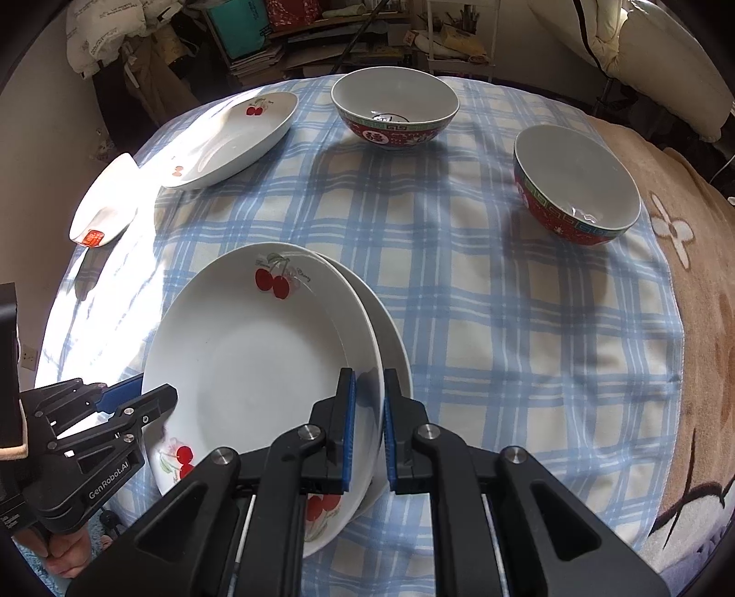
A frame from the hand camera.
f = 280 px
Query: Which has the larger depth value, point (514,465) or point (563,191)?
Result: point (563,191)
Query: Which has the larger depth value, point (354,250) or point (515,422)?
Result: point (354,250)
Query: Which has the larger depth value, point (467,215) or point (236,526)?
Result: point (467,215)
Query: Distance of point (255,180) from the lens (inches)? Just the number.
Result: 9.6
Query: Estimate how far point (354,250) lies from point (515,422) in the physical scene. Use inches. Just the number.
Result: 6.2
